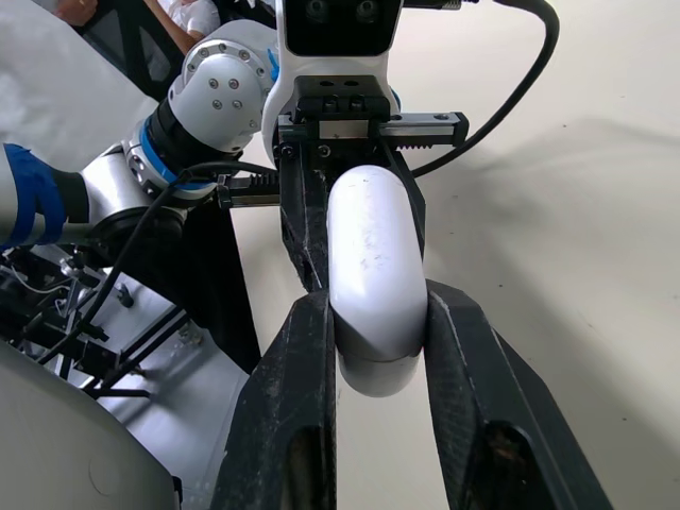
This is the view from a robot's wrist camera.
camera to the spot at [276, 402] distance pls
63 millimetres
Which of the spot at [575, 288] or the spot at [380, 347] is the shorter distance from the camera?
The spot at [380, 347]
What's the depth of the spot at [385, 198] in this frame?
97 millimetres
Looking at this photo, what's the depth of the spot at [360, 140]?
169 millimetres
